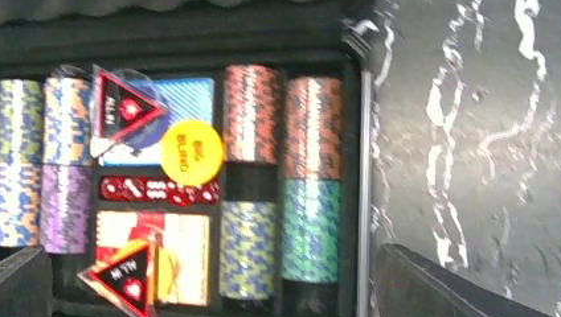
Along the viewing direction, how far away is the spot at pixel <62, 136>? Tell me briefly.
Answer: Around 43.0 centimetres.
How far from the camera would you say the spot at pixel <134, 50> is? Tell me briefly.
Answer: It's about 41.7 centimetres away.
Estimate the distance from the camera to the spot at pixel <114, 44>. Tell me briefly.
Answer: Roughly 41.0 centimetres from the viewpoint.
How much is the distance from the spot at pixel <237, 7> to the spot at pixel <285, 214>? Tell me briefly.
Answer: Roughly 14.8 centimetres in a straight line.
